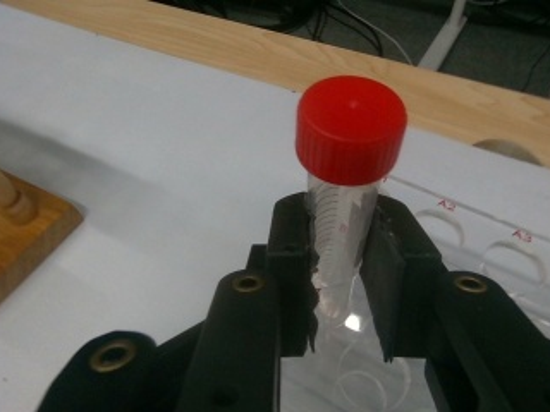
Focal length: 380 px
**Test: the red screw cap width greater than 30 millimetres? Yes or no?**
no

